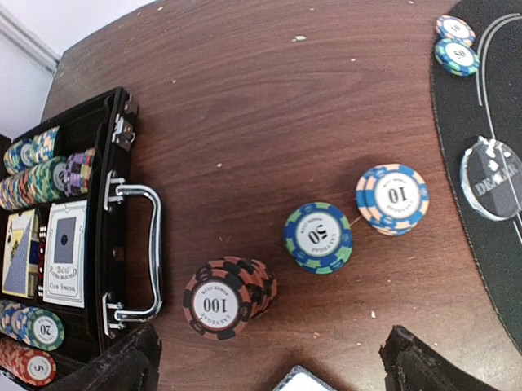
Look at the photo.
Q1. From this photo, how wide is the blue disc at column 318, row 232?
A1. Roughly 4.1 centimetres.

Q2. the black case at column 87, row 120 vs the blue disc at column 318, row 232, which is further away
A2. The black case is more distant.

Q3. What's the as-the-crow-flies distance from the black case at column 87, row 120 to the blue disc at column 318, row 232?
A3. I get 24.8 centimetres.

